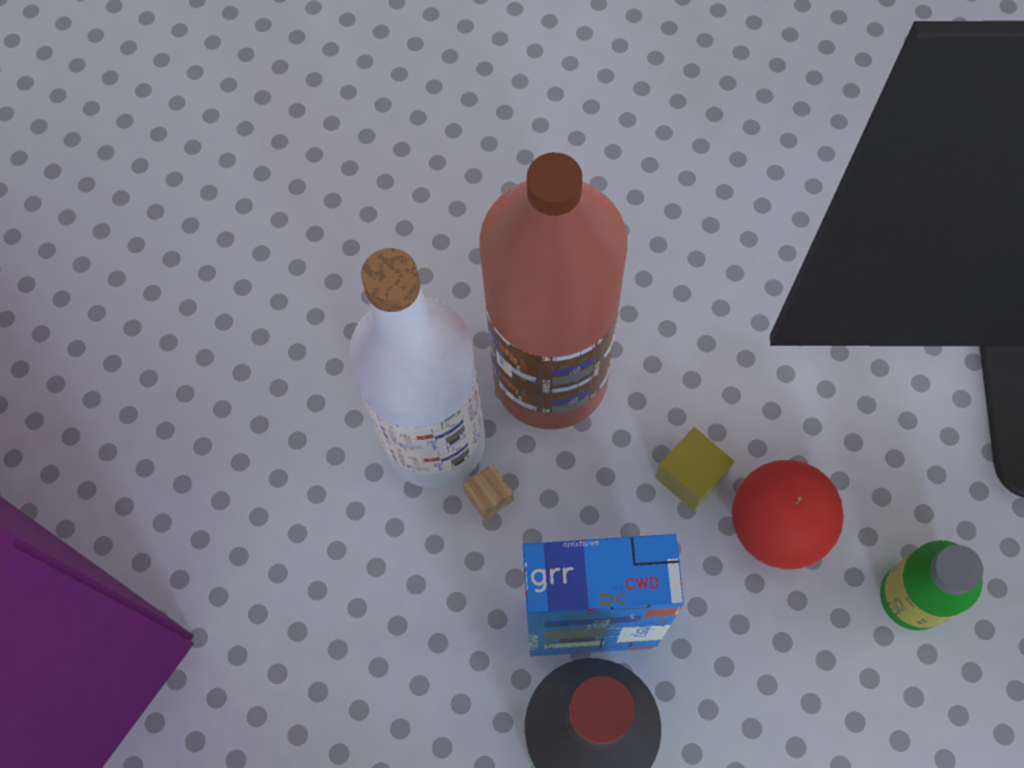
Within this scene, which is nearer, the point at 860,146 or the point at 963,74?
the point at 963,74

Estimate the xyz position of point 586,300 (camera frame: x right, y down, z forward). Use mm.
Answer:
(43, -49, 731)

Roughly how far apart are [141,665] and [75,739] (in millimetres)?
61

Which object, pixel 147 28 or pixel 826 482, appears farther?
pixel 147 28

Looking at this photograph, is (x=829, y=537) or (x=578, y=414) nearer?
(x=829, y=537)

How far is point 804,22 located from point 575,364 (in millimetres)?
432

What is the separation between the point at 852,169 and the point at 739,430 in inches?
13.64

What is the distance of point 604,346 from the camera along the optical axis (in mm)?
832

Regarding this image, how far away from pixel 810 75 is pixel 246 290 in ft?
1.629

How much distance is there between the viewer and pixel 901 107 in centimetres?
57.5

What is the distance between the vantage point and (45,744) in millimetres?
761

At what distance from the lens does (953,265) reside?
0.734 m

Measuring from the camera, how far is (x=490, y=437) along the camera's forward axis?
0.949 meters

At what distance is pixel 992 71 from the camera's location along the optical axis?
1.793 ft

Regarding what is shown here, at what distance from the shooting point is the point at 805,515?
85.2 centimetres

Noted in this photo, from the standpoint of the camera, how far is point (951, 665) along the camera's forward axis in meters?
0.885

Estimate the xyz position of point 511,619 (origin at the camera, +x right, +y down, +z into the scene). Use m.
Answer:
(0.000, 0.169, 0.903)
